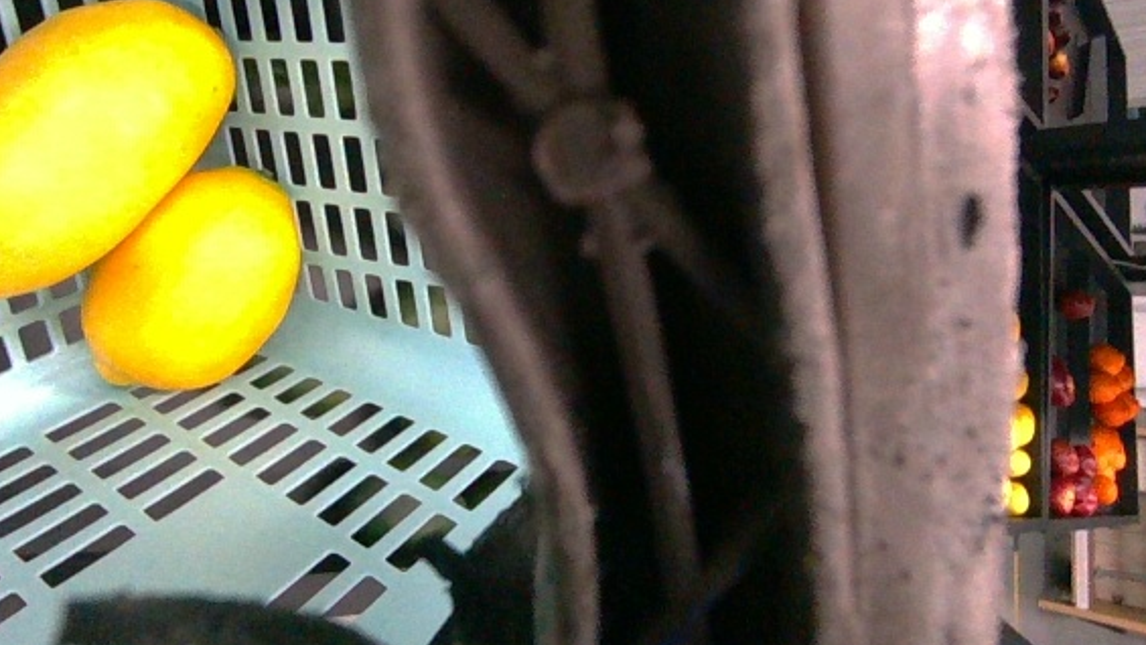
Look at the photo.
### What's the biggest dimension of the lemon located at column 193, row 280?
8.8 centimetres

### Width of the lemon located at column 193, row 280 please.
5.8 centimetres

### Would you say the lemon located at column 193, row 280 or the mango located at column 67, row 149 is farther from the camera?
The lemon

